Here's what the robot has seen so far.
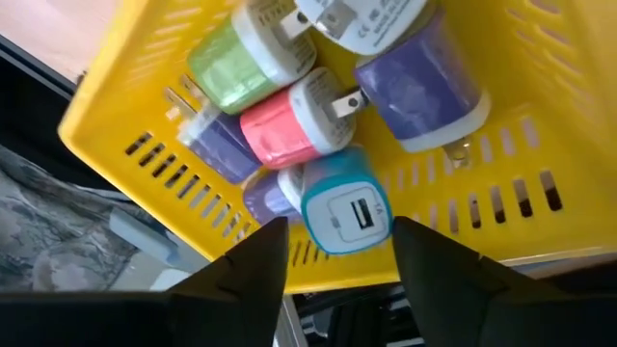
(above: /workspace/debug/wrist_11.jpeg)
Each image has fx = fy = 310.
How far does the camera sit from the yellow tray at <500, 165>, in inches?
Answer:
4.7
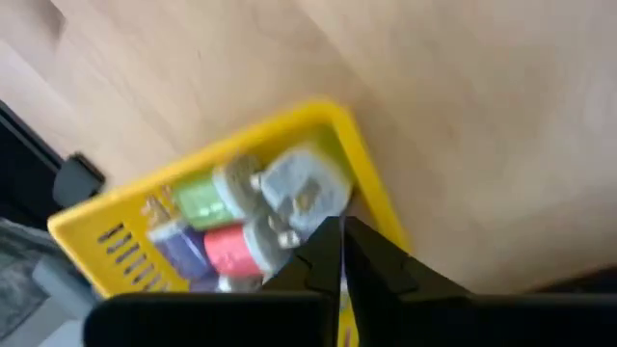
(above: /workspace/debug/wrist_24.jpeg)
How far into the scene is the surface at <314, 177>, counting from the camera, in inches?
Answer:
4.8
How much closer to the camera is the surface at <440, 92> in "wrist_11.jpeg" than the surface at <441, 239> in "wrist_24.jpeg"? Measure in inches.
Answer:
2.7
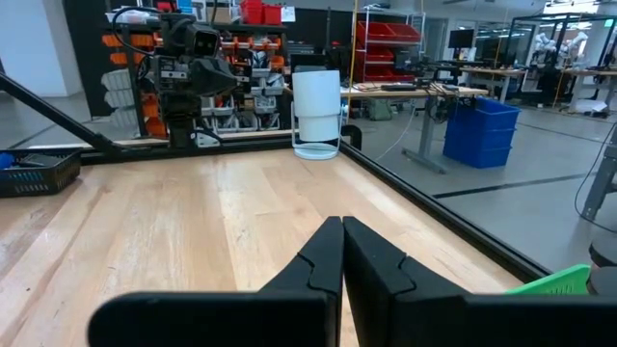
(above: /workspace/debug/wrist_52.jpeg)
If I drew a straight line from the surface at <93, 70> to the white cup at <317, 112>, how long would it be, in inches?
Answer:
165.8
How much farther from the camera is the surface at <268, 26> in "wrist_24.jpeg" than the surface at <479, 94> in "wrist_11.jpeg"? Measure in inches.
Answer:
1.6
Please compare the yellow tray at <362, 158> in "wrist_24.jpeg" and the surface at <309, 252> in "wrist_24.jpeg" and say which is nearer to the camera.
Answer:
surface at <309, 252> in "wrist_24.jpeg"
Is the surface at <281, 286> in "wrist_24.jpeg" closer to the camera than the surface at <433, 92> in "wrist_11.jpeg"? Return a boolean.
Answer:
true
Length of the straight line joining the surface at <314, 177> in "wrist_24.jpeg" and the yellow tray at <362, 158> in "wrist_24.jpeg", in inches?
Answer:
1.2
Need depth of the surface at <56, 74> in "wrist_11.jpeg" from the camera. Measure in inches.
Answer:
7.4
